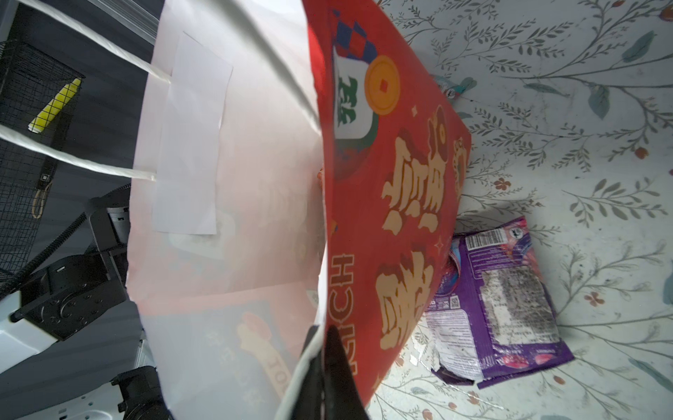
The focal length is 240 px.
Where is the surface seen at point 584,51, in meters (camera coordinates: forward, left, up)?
(0.257, -0.282, 0.157)

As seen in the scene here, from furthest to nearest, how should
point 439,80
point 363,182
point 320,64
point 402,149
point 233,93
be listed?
point 439,80, point 233,93, point 402,149, point 363,182, point 320,64

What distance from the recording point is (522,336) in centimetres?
20.7

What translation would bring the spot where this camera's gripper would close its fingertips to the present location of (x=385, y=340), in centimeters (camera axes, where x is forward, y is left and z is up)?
(1.7, -2.8, -0.9)

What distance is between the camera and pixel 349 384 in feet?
0.214

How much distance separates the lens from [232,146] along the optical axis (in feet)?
0.647

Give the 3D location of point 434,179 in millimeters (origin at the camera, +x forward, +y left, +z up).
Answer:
(155, -72, 16)

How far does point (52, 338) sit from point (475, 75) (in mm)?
575

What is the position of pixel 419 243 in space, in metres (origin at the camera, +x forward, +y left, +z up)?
(0.140, -0.056, -0.021)

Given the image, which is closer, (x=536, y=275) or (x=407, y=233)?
(x=407, y=233)

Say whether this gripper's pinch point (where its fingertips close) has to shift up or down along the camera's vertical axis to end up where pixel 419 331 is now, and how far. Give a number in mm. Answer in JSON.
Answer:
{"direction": "down", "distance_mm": 98}

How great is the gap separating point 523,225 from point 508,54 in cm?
20.6

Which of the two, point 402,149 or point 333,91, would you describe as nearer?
point 333,91

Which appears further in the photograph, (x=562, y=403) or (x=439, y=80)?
(x=439, y=80)

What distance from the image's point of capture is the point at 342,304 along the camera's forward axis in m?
0.085

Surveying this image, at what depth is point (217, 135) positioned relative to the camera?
185 mm

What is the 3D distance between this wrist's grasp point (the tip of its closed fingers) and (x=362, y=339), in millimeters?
14

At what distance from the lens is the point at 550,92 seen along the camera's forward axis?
267mm

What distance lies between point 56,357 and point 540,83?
100.8 centimetres

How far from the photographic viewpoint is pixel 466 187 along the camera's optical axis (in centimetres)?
29.8

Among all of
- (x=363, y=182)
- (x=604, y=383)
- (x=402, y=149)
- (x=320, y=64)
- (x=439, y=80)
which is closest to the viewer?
(x=320, y=64)

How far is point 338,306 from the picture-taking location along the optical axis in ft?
0.274

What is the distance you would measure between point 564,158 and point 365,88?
291 mm

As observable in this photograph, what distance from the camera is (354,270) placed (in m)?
0.089

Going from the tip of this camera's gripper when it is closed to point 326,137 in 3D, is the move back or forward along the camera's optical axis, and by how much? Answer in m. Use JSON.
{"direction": "back", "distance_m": 0.023}

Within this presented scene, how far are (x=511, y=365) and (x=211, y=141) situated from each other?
31.0 centimetres

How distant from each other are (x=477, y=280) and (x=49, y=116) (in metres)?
0.693
